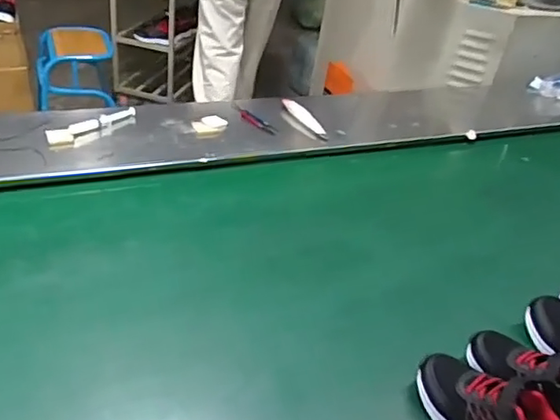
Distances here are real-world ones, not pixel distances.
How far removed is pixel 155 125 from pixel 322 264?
460mm

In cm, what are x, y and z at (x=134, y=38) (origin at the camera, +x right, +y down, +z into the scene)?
(-60.8, -70.5, 233.0)

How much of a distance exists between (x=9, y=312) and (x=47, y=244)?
0.439 ft

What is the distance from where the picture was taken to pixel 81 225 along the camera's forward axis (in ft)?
2.729

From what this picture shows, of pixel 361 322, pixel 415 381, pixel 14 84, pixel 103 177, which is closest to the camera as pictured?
pixel 415 381

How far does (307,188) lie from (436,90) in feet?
2.516

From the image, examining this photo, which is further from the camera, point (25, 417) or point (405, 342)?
point (405, 342)

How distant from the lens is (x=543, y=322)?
753 millimetres

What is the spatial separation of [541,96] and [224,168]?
0.892 meters

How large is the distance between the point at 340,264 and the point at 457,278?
0.174 metres

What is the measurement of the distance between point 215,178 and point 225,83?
1.106 meters

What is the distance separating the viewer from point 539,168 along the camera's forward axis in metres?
1.345

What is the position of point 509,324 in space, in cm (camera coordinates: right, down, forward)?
(31.9, 16.1, 79.4)

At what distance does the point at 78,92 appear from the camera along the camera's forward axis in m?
1.888

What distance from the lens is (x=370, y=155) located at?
1.133m

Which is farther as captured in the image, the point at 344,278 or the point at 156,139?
the point at 156,139

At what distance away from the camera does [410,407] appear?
2.167ft

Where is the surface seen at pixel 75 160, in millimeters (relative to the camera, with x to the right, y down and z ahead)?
(-357, -84, 959)

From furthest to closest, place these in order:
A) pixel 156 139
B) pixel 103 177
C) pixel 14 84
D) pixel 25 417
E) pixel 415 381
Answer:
1. pixel 14 84
2. pixel 156 139
3. pixel 103 177
4. pixel 415 381
5. pixel 25 417

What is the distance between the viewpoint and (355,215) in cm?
99.7

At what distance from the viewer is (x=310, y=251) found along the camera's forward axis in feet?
2.888

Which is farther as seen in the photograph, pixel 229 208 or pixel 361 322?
pixel 229 208

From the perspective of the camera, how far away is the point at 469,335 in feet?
2.457
